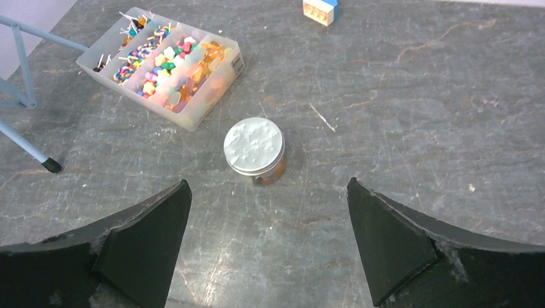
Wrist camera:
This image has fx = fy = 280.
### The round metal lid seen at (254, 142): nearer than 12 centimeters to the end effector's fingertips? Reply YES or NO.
NO.

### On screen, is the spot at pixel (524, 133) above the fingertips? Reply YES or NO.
YES.

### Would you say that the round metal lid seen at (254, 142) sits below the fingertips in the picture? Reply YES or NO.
NO.

